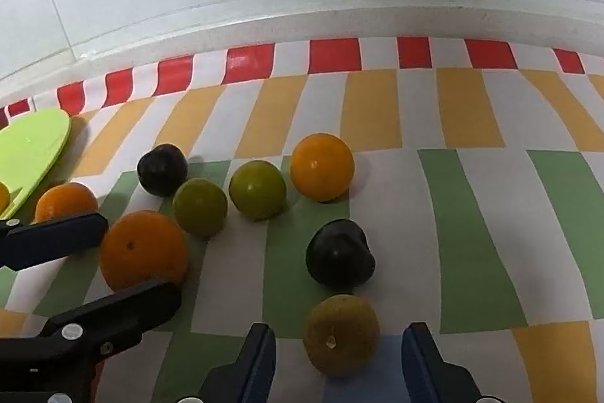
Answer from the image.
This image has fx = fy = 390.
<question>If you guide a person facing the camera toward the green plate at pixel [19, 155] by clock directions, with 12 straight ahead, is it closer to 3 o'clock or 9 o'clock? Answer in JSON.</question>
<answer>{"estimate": "3 o'clock"}</answer>
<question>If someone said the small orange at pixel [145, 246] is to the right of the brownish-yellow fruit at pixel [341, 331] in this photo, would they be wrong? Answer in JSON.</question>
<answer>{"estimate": "yes"}</answer>
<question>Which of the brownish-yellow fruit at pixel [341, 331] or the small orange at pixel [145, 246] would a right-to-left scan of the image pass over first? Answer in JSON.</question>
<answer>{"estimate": "the brownish-yellow fruit"}</answer>
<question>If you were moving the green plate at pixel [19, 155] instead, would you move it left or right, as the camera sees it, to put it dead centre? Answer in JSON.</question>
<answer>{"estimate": "right"}</answer>
